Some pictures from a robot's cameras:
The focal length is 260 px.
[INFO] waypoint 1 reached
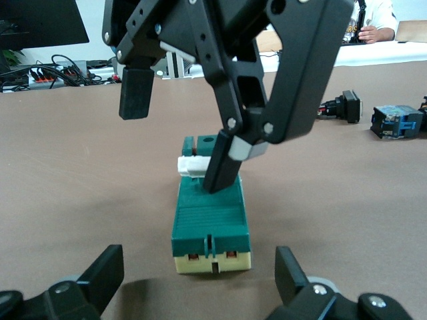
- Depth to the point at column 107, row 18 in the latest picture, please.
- Maybe 17.2 centimeters.
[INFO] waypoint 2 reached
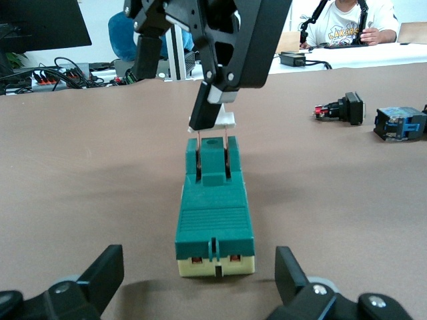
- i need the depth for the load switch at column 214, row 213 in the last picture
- Estimated at 15.6 centimeters.
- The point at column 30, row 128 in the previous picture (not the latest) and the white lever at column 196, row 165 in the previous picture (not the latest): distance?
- Just about 37.6 centimeters.
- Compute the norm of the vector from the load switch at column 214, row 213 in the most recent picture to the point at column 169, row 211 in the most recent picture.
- Around 6.4 centimeters, point to point.
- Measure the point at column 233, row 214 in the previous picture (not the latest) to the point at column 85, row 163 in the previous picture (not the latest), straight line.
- Straight line: 21.1 centimeters.
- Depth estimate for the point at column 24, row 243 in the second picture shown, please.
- I'd estimate 18.5 centimeters.
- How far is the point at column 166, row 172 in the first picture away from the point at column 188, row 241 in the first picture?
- It comes to 12.9 centimeters.
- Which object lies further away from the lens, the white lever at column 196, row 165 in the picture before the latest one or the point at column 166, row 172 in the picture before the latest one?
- the point at column 166, row 172 in the picture before the latest one
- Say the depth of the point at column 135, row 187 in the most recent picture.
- The point at column 135, row 187 in the most recent picture sits about 24.1 centimeters away.
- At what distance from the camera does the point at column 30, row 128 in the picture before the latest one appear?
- It's roughly 40.8 centimeters from the lens.
